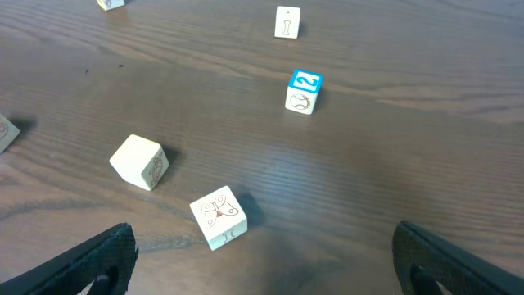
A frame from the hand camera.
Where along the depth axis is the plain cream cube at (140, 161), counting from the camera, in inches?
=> Estimated at 8 inches.
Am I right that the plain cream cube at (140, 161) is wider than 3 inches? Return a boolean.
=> false
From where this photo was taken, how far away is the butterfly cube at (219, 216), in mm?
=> Depth: 181 millimeters.
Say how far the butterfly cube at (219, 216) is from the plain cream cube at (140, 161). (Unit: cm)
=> Straight line: 8 centimeters.
